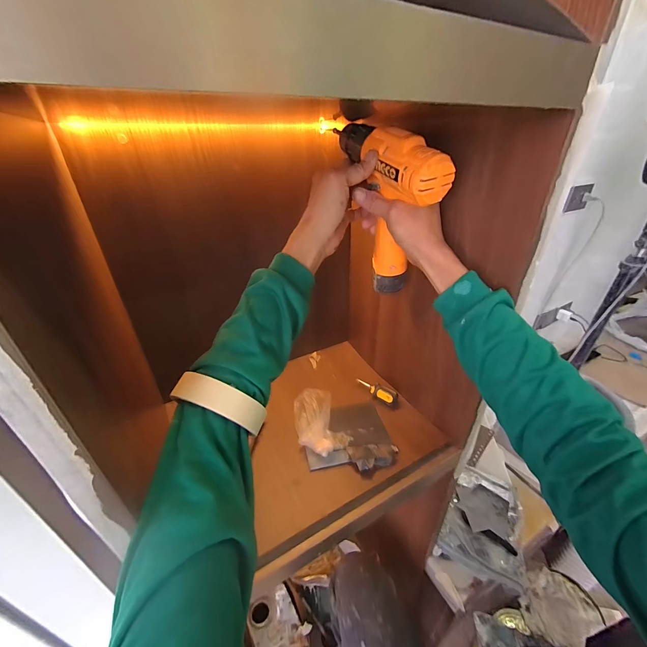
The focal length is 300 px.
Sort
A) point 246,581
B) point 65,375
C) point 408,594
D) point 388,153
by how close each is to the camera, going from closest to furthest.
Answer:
point 65,375 < point 246,581 < point 388,153 < point 408,594

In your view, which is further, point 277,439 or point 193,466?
point 277,439

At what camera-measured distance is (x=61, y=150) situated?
1.133 ft

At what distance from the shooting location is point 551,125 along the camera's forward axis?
10.62 inches

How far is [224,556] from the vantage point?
0.207 m

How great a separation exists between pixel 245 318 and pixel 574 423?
0.315 meters

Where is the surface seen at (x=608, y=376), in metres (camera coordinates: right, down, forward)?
(1.097, 0.205, 1.167)

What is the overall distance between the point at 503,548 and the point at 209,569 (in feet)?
2.529

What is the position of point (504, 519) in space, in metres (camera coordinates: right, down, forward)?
(0.435, 0.470, 0.729)

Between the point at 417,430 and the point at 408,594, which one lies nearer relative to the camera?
the point at 417,430

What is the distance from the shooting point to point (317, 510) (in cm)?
39.4

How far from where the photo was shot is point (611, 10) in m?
0.222

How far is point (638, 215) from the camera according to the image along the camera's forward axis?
123.5cm

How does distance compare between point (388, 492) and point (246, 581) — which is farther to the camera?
point (388, 492)

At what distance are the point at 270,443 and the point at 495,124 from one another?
1.678ft

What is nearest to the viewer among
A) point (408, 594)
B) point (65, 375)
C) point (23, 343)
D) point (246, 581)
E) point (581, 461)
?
point (23, 343)

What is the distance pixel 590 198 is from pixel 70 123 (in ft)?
4.288

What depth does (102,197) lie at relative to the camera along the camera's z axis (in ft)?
1.231

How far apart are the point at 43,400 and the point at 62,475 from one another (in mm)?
52

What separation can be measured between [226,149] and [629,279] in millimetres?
1050

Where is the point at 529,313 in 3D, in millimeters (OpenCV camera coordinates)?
(826, -42, 1214)

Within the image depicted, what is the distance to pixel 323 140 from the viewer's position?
479mm

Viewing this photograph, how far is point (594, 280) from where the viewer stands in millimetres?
1569
